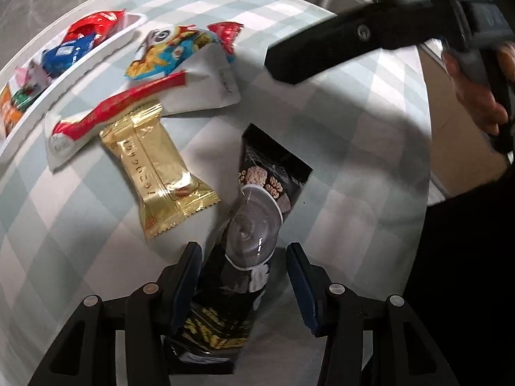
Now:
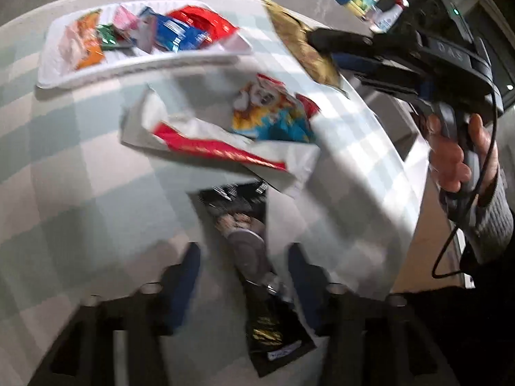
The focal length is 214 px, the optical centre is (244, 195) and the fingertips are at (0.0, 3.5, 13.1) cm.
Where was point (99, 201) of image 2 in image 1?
[52, 233]
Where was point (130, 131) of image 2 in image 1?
[49, 154]
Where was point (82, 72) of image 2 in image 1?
[8, 138]
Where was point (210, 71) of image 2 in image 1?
[114, 60]
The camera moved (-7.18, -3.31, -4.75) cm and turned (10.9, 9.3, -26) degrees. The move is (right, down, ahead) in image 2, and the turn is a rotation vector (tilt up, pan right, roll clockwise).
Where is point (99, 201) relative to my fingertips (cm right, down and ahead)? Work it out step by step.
Same point in image 1: (52, 233)
Lens distortion: too large to triangulate
Depth by eye ≈ 14.6 cm
Right of the camera ≈ -12.0 cm
Down from the camera ≈ 0.5 cm
Offset = (right, down, depth) - fingertips = (-12.0, 0.5, 14.6) - (0.0, 3.5, 13.1) = (-12.0, -3.0, 1.5) cm
Between the fingers? no
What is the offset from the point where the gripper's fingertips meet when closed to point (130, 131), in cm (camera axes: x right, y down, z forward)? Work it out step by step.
Same point in image 1: (49, 154)
Lens distortion: too large to triangulate
Depth by eye ≈ 16.7 cm
Right of the camera ≈ -10.3 cm
Down from the camera ≈ -5.8 cm
Offset = (right, down, depth) - fingertips = (-10.3, -5.8, 16.7) - (0.0, 3.5, 13.1) = (-10.3, -9.3, 3.6) cm
Between the fingers? no
